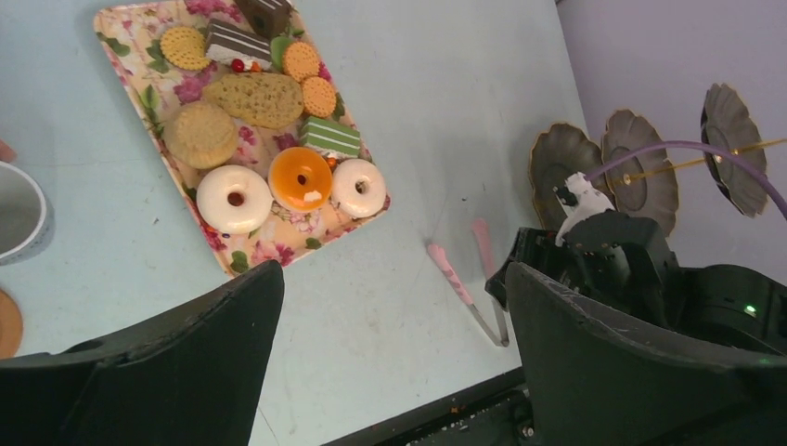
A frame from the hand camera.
Q1. Estimate the distance between the camera and the orange round coaster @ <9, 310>.
A1. 30.7 centimetres

Q2. For alignment with the orange sweet @ <299, 174>, would you move the gripper left or right?
A2. left

Q3. If the gripper were to line up with the green striped cake slice, would it shift left or right?
A3. left

Q4. Align with the tray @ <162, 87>: left or right?
A4. left

Q5. Which way is the orange round coaster from the fingertips, left or right, and how far?
A5. 29.7 centimetres left

Q6. Question for the scene: gripper goes 9 centimetres ahead in its facing direction — is the orange sweet @ <299, 174> still beyond it?
A6. yes

Q7. If we only count the gripper's forward direction, how far is the tray from the fingertips?
A7. 27.8 centimetres

